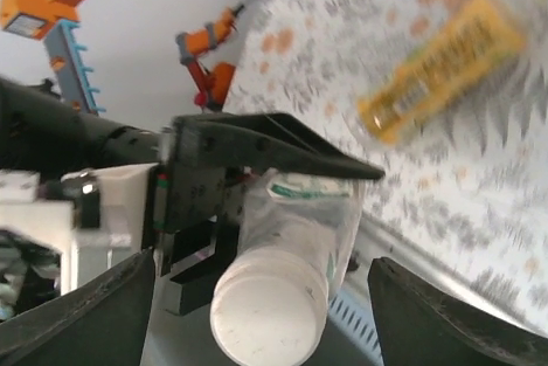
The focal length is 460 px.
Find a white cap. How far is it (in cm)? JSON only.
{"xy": [266, 318], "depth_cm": 15.7}
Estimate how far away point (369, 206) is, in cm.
53.2
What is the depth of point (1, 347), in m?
0.07
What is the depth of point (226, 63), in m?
0.84
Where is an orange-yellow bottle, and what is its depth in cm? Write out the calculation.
Pixel: (445, 67)
Opposite edges: (418, 48), (460, 95)
Apparent size = sqrt((460 - 418)^2 + (95 - 48)^2) = 63 px
True size ≈ 5.9 cm
Depth = focal length * true size / apparent size = 460 * 5.9 / 63 = 43.1 cm
